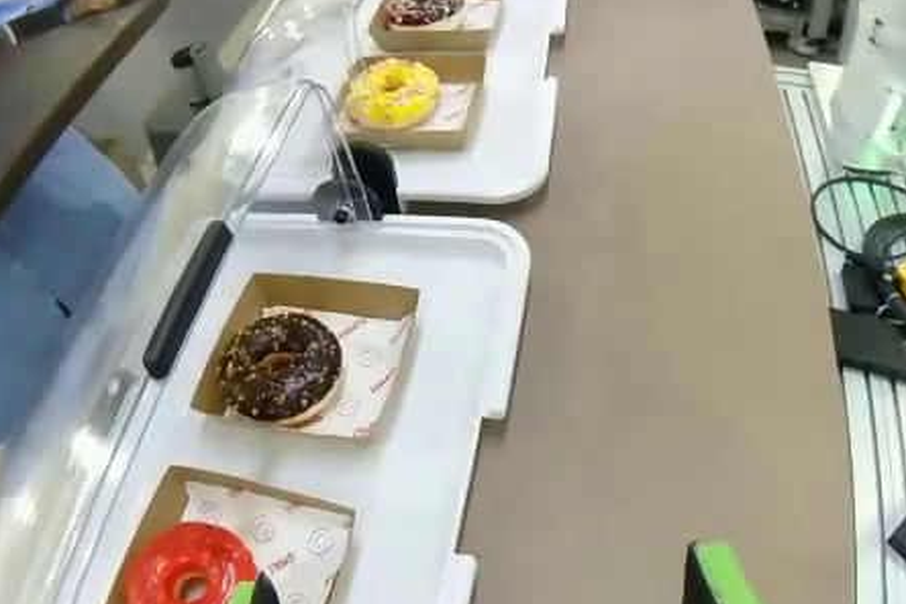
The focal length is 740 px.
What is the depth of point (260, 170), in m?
0.411
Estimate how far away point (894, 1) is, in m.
0.657
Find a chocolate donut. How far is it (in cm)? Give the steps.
Location: (280, 370)
Edge pixels: (223, 358), (342, 376)
Apparent size = √((342 − 223)² + (376 − 358)²) = 120 px
Real size ≈ 9.1 cm
Distance from the camera = focal length × real size / apparent size = 740 × 9.1 / 120 = 56.1 cm
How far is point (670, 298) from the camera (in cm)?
55.2
